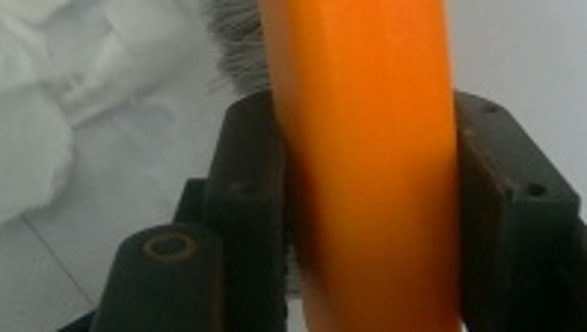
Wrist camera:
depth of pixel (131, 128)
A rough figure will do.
Approximately 7 in.

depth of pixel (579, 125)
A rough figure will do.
Approximately 8 in.

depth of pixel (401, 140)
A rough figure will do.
Approximately 3 in.

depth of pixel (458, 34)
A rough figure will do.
Approximately 7 in.

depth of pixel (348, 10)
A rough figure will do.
Approximately 3 in.

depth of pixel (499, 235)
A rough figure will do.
Approximately 3 in.

